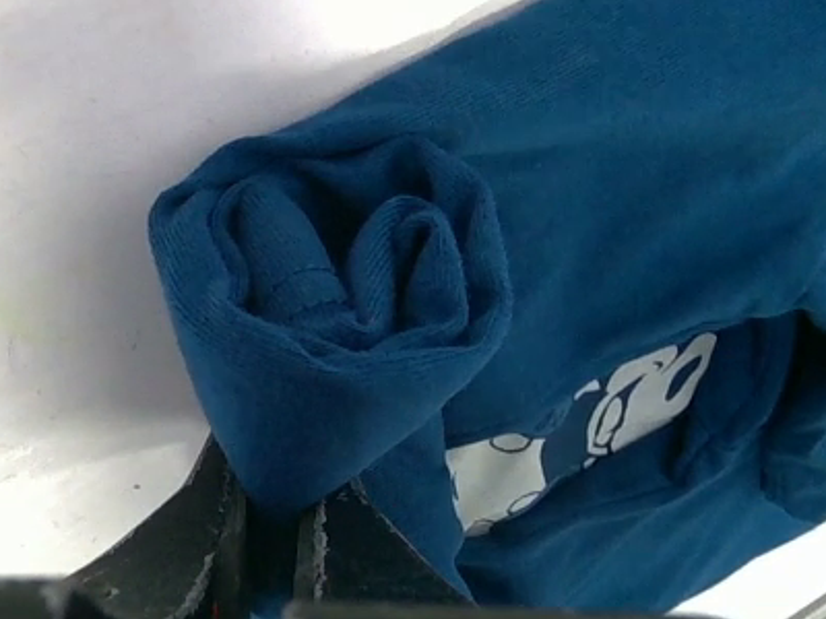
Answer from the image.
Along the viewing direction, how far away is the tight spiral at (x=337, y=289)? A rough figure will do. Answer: About 12cm.
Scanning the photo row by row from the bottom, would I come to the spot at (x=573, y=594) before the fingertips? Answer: Yes.
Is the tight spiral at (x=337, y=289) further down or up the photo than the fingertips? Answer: Up.
